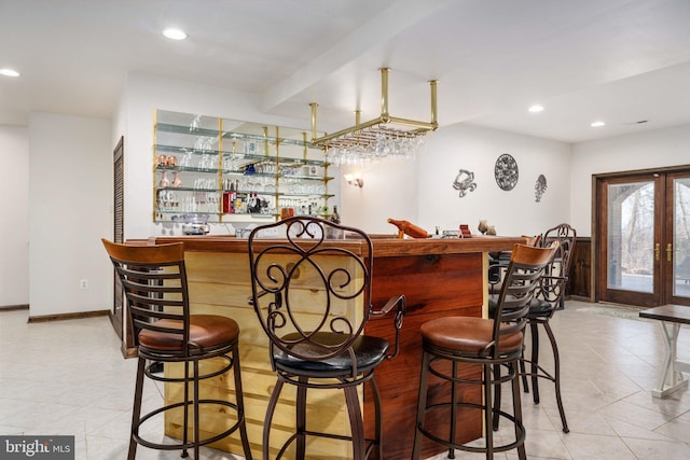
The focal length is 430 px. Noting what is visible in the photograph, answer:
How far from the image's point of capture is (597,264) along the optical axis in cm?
700

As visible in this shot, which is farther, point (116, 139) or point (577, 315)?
point (577, 315)

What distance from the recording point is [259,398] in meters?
2.10

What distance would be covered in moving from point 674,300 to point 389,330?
622cm

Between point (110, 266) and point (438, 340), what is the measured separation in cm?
535

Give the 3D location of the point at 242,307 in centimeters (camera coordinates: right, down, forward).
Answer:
(-51, 39, 213)

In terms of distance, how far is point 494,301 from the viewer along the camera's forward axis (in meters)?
2.63

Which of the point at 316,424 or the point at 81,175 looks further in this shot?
the point at 81,175

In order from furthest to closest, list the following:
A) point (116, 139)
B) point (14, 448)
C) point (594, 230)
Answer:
point (594, 230) → point (116, 139) → point (14, 448)

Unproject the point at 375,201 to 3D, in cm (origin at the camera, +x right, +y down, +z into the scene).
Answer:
(45, -41, 626)

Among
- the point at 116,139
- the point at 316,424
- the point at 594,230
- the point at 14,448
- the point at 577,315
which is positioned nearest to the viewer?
the point at 316,424

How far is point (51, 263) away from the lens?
5.55 meters

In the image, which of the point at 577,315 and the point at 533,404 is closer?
the point at 533,404

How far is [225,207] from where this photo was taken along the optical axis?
4.41 metres

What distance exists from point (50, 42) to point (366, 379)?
11.7 feet

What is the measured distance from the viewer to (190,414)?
226cm

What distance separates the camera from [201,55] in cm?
356

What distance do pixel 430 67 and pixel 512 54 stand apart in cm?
59

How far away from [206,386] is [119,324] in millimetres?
2879

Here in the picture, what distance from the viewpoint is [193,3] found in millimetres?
2723

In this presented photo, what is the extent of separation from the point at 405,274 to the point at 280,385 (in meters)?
0.77

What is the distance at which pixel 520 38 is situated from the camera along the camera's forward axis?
2.75 m

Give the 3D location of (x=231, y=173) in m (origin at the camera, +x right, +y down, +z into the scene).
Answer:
(-1.19, -0.59, 4.46)
